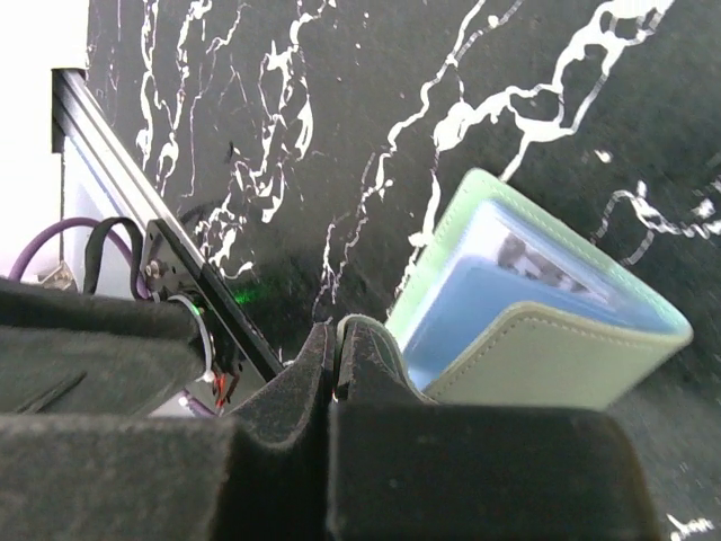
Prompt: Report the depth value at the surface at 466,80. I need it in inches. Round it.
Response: Roughly 7 in.

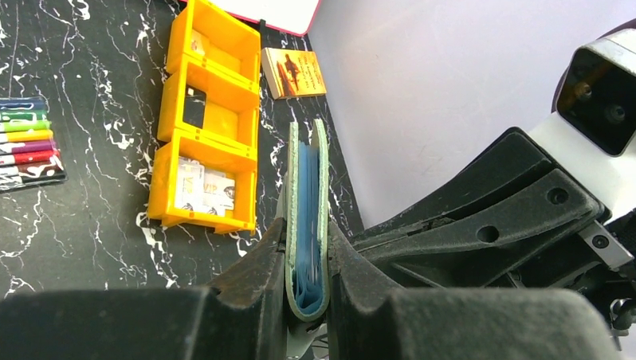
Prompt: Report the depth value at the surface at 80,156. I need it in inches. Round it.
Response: Roughly 17 in.

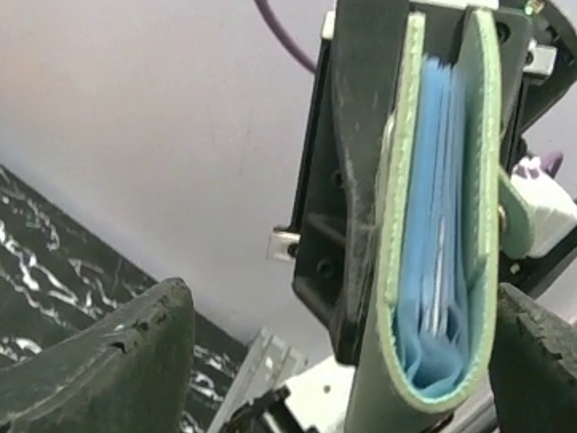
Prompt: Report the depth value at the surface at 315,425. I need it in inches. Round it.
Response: Roughly 23 in.

